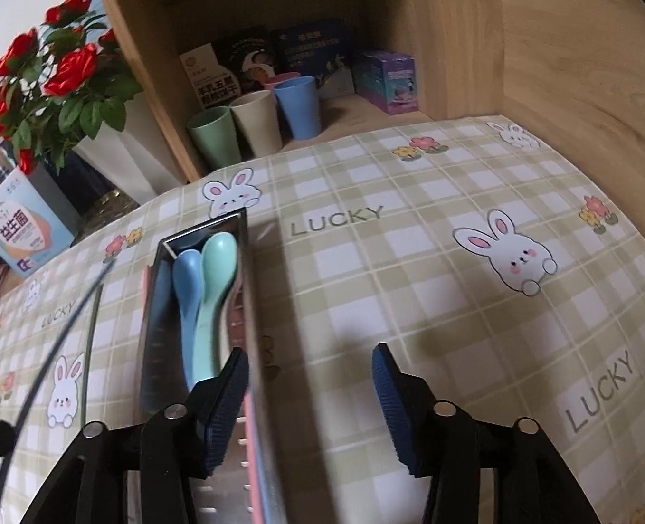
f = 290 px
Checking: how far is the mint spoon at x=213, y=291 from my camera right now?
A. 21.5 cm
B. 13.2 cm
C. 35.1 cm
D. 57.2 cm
A
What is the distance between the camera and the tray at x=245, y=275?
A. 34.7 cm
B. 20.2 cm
B
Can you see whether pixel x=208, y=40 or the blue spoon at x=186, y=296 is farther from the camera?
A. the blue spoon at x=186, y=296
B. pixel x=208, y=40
B
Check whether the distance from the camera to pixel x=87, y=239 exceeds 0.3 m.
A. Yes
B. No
A
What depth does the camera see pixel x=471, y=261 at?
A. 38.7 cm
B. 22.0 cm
B
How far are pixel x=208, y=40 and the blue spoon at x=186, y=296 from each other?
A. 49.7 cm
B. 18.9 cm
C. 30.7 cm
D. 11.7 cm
A
